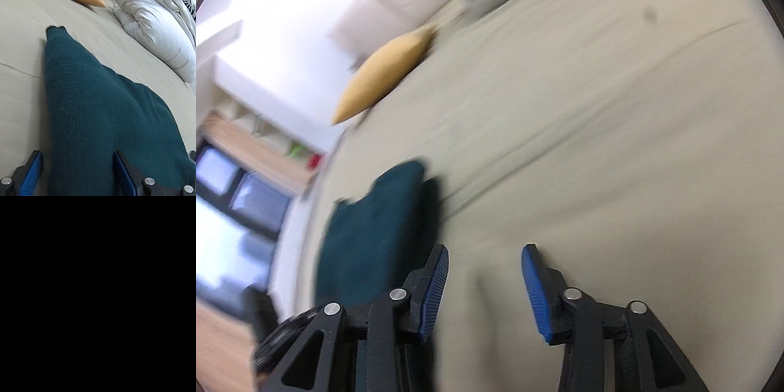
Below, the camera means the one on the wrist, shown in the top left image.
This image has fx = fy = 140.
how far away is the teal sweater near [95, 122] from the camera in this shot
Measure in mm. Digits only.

111

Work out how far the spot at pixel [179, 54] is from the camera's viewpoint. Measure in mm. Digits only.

625

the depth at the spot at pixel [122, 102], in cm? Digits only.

15.5

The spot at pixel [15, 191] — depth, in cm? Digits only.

5.5

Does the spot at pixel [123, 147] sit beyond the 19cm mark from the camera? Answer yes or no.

no

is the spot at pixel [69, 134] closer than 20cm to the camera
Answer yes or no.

yes

